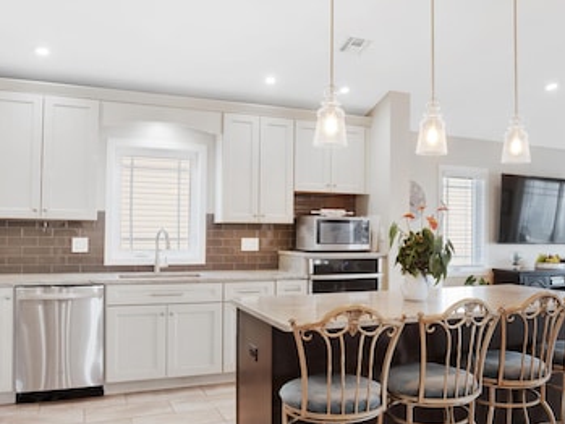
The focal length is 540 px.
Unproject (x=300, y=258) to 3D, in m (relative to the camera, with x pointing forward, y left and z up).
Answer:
(4.86, -0.17, -0.42)

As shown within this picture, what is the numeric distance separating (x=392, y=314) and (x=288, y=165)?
2.86 meters

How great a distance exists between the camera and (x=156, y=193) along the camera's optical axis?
5145 millimetres

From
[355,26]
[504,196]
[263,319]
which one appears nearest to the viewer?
[263,319]

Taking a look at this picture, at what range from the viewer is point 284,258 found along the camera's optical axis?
5.30 m

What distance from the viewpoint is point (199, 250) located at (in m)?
5.22

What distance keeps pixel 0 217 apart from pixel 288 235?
2521 mm

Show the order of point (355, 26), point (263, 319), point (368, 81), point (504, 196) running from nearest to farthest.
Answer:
point (263, 319) → point (355, 26) → point (368, 81) → point (504, 196)

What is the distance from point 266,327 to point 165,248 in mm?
2620

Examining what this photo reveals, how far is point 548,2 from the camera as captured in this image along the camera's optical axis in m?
4.04

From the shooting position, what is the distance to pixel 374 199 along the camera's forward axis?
5.34 meters

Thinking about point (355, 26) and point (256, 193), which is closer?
point (355, 26)

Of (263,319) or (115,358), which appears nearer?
(263,319)

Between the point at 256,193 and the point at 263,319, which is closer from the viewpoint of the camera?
the point at 263,319

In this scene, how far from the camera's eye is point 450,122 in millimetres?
6142

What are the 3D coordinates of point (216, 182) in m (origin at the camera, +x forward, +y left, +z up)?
(5.17, 0.62, 0.28)

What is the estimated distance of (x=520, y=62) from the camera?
4.94 m

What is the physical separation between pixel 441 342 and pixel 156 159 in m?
3.26

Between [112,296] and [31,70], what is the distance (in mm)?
1924

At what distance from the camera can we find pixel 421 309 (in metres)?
2.69

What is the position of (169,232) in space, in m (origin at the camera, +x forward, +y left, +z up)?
(5.17, 1.05, -0.19)

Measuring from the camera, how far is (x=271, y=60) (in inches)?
181

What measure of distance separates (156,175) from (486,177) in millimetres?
4052
